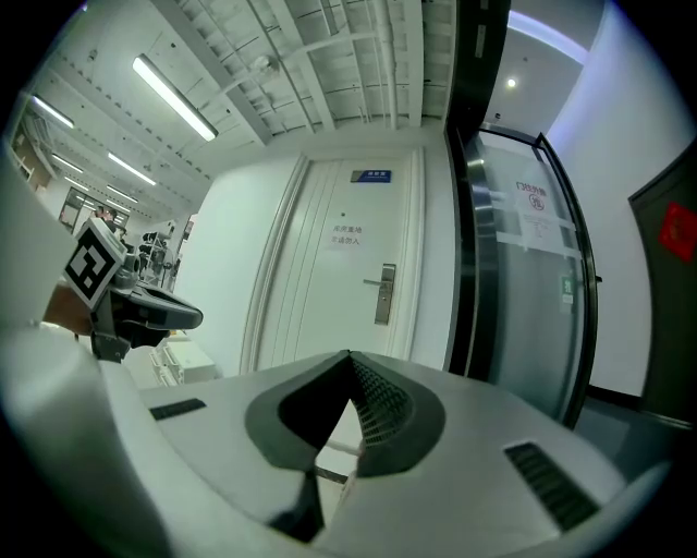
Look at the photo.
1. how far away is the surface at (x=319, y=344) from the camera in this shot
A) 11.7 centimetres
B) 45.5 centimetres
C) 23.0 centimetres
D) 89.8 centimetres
D
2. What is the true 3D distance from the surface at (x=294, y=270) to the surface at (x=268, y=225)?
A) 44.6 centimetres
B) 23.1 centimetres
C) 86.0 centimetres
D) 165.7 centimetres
A
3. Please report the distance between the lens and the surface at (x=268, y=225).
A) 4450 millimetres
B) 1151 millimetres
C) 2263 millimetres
B
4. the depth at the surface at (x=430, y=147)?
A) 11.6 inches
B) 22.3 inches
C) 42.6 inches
C
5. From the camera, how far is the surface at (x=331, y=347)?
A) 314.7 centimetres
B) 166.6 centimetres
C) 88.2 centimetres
C
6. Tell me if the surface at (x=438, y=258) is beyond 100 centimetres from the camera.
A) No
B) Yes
A
